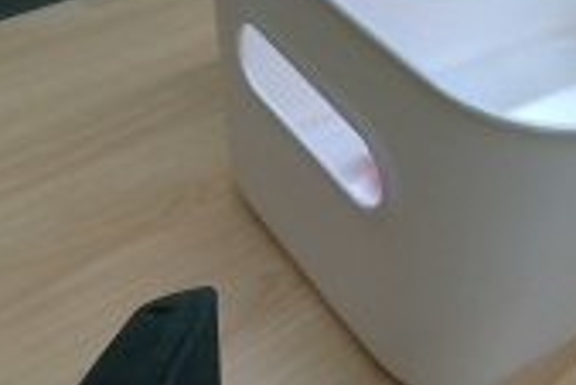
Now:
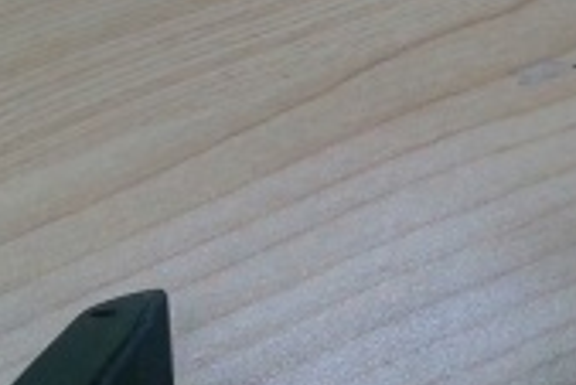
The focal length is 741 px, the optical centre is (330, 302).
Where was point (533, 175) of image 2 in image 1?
out of view
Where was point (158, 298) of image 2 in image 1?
on the gripper
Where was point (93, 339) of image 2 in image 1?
on the gripper
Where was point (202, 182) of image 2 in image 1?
out of view
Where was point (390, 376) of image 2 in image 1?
out of view
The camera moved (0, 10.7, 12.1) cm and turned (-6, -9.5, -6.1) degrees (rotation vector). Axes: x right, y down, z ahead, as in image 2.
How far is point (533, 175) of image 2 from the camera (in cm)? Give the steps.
Same point in image 1: out of view, so can't triangulate
Depth by eye: about 13.0 cm
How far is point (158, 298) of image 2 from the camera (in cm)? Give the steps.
Same point in image 1: it moves with the camera, so can't triangulate
Depth by eye: about 8.9 cm
